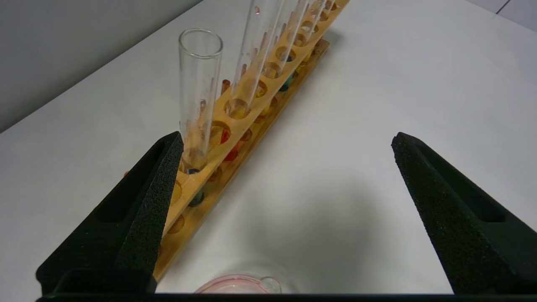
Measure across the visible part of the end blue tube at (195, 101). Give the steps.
Actual span ≈ 1.8 cm
Opposite edges: (180, 101), (215, 101)
Span in the image = 215 - 180 = 35 px
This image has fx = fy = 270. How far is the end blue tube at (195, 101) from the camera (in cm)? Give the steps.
Depth = focal length * actual span / span in the image = 270 * 1.8 / 35 = 13.9 cm
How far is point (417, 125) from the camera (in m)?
0.371
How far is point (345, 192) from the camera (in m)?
0.301
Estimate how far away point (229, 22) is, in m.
0.423
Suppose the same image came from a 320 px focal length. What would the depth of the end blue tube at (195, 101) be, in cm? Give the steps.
Depth = focal length * actual span / span in the image = 320 * 1.8 / 35 = 16.5 cm
